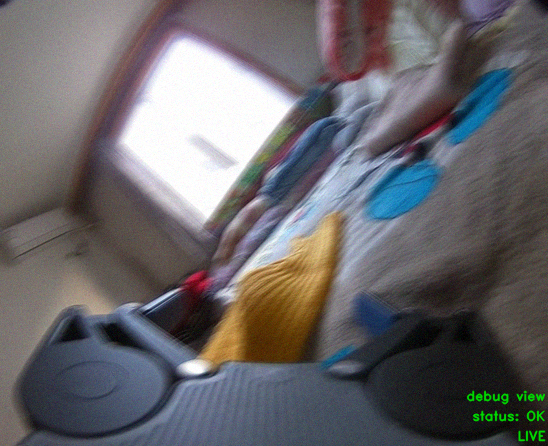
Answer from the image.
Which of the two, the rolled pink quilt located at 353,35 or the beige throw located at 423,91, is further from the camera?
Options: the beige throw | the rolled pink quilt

the rolled pink quilt

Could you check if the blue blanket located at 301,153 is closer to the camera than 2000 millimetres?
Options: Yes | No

Yes

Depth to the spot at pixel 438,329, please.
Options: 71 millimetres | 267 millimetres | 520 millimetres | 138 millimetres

71 millimetres

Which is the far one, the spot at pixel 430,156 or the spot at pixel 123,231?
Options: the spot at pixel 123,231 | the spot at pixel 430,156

the spot at pixel 123,231

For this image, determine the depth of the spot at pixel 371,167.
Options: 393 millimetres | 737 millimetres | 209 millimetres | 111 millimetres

393 millimetres

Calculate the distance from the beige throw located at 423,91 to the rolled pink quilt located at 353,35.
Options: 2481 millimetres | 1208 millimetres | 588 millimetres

588 millimetres

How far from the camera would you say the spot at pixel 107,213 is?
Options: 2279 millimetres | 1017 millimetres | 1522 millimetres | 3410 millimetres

2279 millimetres

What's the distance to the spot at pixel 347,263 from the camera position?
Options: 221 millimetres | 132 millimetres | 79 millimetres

221 millimetres

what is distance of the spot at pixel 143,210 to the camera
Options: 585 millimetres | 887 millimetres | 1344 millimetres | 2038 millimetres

2038 millimetres

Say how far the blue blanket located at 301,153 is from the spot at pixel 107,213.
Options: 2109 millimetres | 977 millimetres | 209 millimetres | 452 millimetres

2109 millimetres

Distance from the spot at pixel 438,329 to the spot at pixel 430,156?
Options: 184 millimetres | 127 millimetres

184 millimetres

